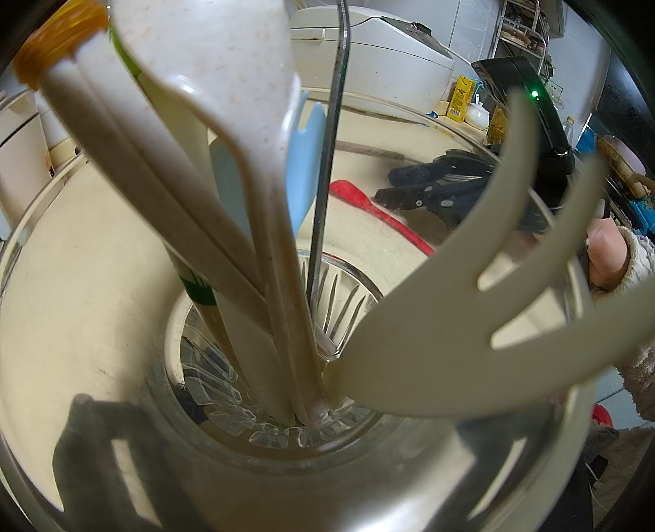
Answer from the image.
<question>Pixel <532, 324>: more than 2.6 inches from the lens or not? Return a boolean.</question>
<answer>True</answer>
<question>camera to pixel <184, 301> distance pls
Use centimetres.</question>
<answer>About 13.4 centimetres.</answer>
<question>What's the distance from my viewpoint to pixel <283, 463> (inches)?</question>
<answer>About 3.5 inches.</answer>
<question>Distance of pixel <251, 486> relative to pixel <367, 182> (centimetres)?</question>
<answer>About 24.7 centimetres.</answer>
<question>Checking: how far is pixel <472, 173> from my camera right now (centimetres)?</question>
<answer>About 17.7 centimetres.</answer>
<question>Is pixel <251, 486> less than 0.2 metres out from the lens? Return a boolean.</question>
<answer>True</answer>
